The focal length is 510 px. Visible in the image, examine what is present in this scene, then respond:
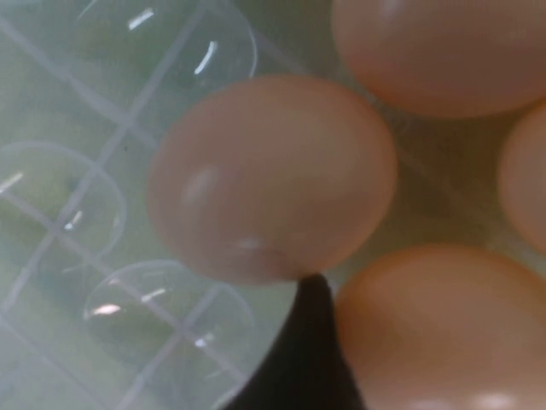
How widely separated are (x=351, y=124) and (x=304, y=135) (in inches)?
0.43

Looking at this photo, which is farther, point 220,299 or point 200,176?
point 220,299

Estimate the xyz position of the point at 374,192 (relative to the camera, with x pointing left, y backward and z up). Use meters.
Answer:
(-0.022, -0.107, 0.004)

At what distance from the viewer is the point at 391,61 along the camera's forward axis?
0.098 meters

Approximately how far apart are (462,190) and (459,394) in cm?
5.3

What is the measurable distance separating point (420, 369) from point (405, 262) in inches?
0.88

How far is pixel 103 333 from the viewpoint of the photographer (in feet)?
0.534

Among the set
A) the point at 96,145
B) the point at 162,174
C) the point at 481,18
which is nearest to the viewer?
the point at 481,18

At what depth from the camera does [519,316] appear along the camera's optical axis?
0.103 meters

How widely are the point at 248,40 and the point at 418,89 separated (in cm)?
5.3

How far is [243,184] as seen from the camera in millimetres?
103

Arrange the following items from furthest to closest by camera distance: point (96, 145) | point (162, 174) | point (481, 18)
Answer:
point (96, 145) > point (162, 174) > point (481, 18)

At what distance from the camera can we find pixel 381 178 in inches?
4.24

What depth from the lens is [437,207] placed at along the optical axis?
0.444ft

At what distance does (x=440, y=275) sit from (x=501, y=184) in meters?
0.023

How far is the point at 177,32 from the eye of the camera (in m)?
0.137

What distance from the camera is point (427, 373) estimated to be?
0.336ft

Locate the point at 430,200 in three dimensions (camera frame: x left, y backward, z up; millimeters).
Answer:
(-43, -135, 3)

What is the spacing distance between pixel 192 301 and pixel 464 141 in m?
0.088

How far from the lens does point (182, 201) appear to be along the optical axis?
10.8cm

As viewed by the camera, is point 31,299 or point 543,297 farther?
point 31,299

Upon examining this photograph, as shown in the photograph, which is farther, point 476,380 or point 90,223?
point 90,223

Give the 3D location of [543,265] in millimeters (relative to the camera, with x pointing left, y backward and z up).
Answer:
(-71, -132, -14)
